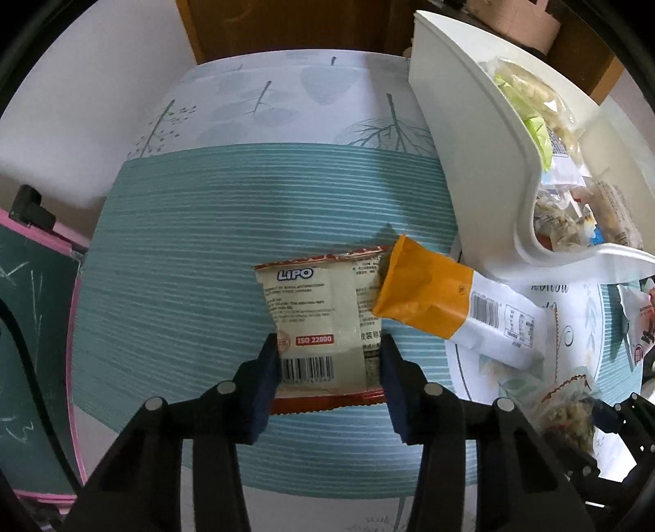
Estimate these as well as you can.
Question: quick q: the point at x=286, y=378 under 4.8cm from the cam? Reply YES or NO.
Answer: NO.

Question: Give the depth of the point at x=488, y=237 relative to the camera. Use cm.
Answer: 9.9cm.

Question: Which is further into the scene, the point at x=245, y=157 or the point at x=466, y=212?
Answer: The point at x=245, y=157.

